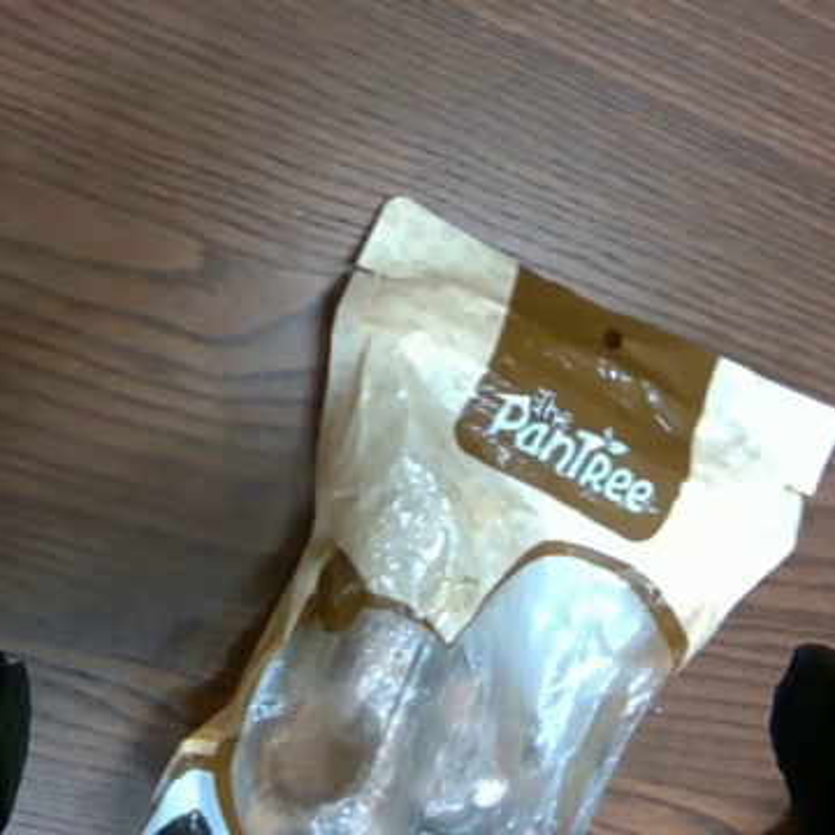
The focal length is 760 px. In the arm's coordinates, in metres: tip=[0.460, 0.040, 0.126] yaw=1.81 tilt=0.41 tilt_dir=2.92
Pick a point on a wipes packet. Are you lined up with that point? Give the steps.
Wipes packet: at (569, 472)
Where the gripper would land: (288, 495)
Offset right in the image ≈ 0.079 m
Offset up in the image ≈ 0.010 m
Image right, in the arm's axes = (cos(yaw), sin(yaw)) = (cos(1.81), sin(1.81)) = (-0.237, 0.972)
Image up, in the arm's axes = (-sin(yaw), cos(yaw)) = (-0.972, -0.237)
Move = offset right × image right + offset up × image up = 0.079 × (-0.237, 0.972) + 0.010 × (-0.972, -0.237) = (-0.028, 0.074) m
Target = tip + move = (0.460, 0.040) + (-0.028, 0.074) = (0.432, 0.114) m
Length of the move = √((-0.028)² + 0.074²) = 0.079 m
Lined up (within 0.02 m)? 0.079 ≥ 0.02, so no
